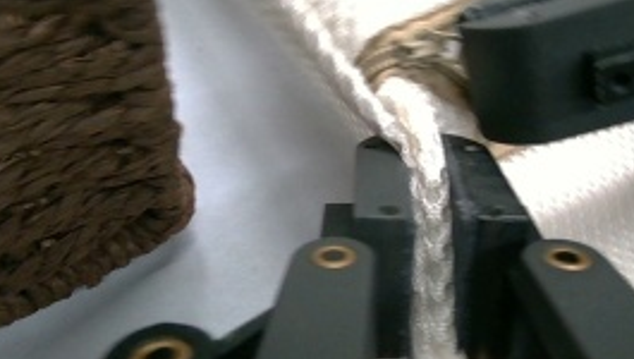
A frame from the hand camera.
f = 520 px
How far does the spot at pixel [453, 302] lie from the point of view of this shot? Answer in cm. Round it.
8 centimeters

Okay, the spot at pixel [443, 218] versus the spot at pixel [261, 56]: which one's closer to the camera?
the spot at pixel [443, 218]

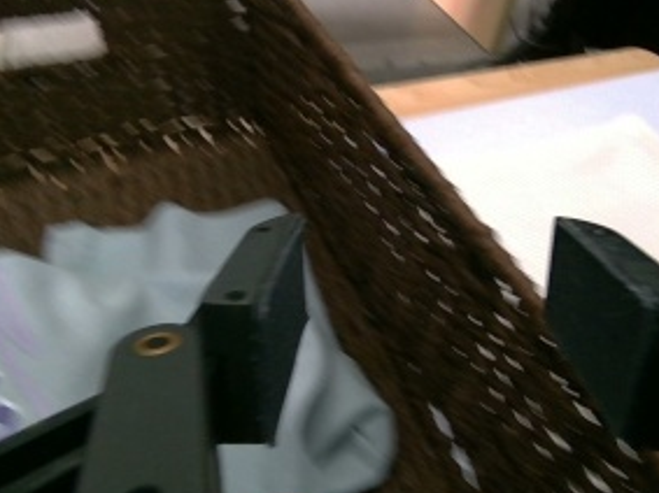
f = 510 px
How far does the spot at pixel [278, 87] lie from the point of view of this shot? Answer in cm. Round it.
30 centimeters

Okay, the spot at pixel [483, 452] versus the spot at pixel [592, 482]: which one's closer to the camera?
the spot at pixel [592, 482]

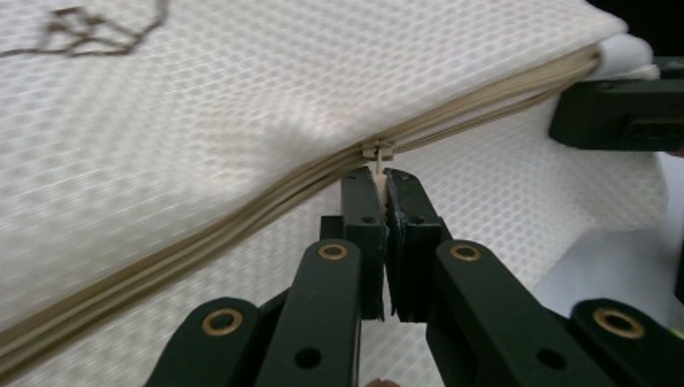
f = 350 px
How far does the spot at pixel [405, 139] lie from the point of view of this shot? Answer in cm. Round it.
11 centimeters

Okay, the spot at pixel [423, 312] versus the spot at pixel [396, 39]: which one's closer to the camera?
the spot at pixel [423, 312]

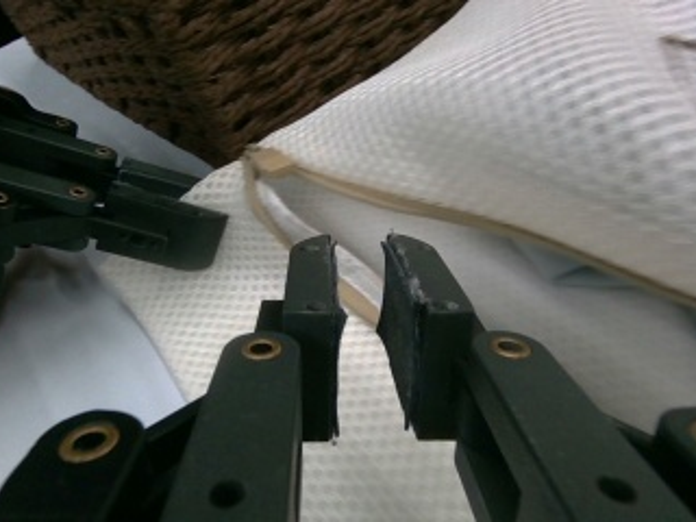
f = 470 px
How far does the spot at pixel [266, 185] lie from the point of view of this shot? Answer in cm. Round it.
16 centimeters

Okay, the spot at pixel [325, 431] versus the spot at pixel [112, 351]: which one's closer to the camera?
the spot at pixel [325, 431]

